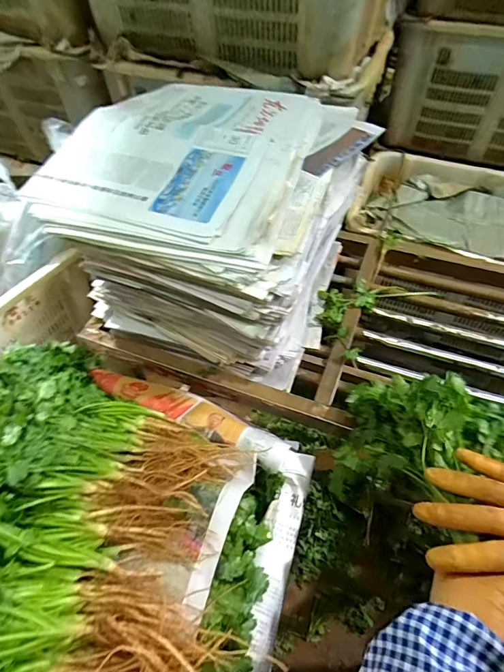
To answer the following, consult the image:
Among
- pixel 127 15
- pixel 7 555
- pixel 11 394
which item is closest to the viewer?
pixel 7 555

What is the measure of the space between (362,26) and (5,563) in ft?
3.355

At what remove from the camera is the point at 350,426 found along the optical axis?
55.4cm

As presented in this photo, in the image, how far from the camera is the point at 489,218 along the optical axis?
45.49 inches

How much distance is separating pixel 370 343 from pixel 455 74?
39.27 inches

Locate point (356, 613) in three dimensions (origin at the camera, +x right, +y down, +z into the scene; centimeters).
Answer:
(28.8, 76.3, 107.2)

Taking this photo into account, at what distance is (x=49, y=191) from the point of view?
1.622 feet

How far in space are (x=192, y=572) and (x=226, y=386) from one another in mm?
272

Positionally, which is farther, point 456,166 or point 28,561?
point 456,166

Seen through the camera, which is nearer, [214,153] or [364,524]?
[214,153]

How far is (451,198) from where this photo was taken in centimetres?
123.0

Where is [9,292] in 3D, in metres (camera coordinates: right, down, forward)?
(-0.527, -0.094, 0.849)

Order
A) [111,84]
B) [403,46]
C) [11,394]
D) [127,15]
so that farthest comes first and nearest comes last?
[403,46] → [111,84] → [127,15] → [11,394]

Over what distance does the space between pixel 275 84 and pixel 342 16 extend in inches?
6.05

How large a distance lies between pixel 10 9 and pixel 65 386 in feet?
3.308

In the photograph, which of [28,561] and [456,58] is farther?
[456,58]

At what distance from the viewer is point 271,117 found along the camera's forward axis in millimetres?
595

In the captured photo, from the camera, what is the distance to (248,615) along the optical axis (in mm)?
391

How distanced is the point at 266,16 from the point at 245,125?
12.16 inches

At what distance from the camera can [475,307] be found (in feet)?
2.348

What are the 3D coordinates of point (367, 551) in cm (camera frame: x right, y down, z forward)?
(34.2, 63.9, 115.5)

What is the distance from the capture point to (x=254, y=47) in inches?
30.85

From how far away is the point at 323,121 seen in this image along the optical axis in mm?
610
